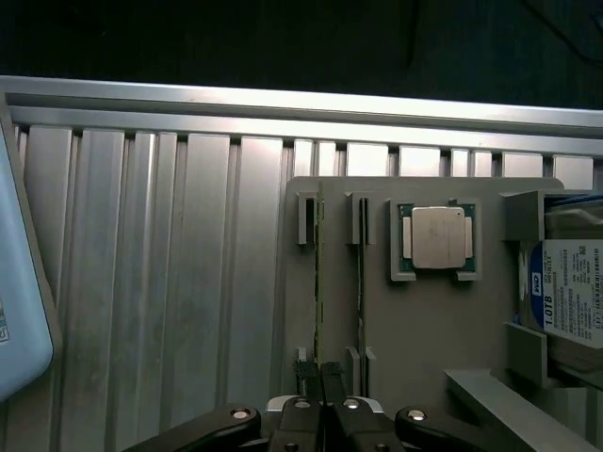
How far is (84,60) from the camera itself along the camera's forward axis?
1.13 metres

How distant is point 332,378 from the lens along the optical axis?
0.13 meters

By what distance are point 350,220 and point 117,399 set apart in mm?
214

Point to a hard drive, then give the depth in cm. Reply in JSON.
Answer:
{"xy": [569, 293], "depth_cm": 21.5}

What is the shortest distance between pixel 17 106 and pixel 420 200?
0.31m

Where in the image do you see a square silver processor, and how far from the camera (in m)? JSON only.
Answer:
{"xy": [438, 237], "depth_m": 0.256}

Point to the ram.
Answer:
[319,283]

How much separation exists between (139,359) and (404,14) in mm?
1282

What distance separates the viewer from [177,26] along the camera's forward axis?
114.6cm

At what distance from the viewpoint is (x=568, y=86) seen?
1192mm

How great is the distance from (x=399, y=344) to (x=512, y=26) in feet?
4.40

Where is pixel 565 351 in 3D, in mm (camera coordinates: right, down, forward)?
(158, 73, 219)

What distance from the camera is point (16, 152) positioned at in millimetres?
251

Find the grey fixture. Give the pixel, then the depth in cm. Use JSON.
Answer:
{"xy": [423, 330], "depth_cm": 26.8}

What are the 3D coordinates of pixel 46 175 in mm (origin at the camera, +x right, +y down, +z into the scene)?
(-190, -41, 274)

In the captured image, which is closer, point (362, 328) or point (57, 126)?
point (362, 328)

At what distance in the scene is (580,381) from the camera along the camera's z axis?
21.3 cm

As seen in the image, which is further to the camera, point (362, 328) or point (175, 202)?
point (175, 202)

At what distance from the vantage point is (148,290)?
0.897 ft

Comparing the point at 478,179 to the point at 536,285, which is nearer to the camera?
the point at 536,285

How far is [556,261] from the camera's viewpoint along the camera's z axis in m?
0.23
